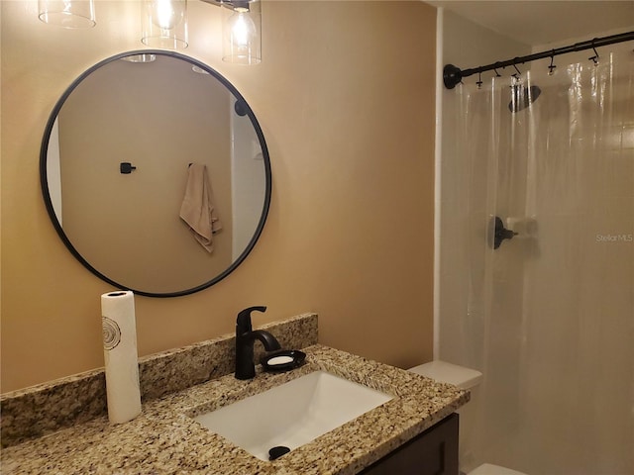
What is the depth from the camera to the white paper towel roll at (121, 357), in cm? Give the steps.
Opposite edges: (116, 290), (125, 422)
Physical size across the line of sight ≈ 31.0 cm
Apparent size = √((125 − 116)² + (422 − 290)²) = 132 px
Focal length ≈ 450 px
Distance = focal length × physical size / apparent size = 450 × 31.0 / 132 = 105.7 cm
